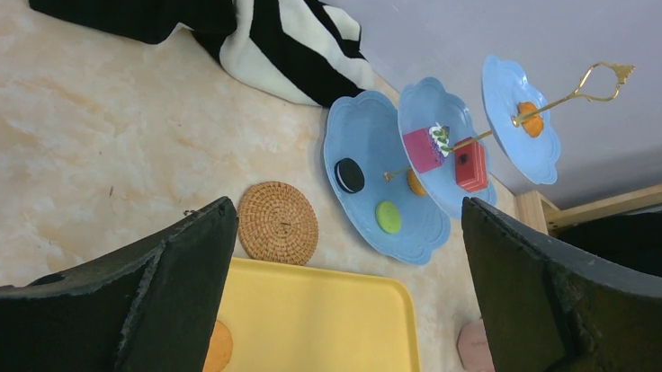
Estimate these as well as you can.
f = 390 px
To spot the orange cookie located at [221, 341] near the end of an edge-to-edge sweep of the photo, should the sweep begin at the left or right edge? right
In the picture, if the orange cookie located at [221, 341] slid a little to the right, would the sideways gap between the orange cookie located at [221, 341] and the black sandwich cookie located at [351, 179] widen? no
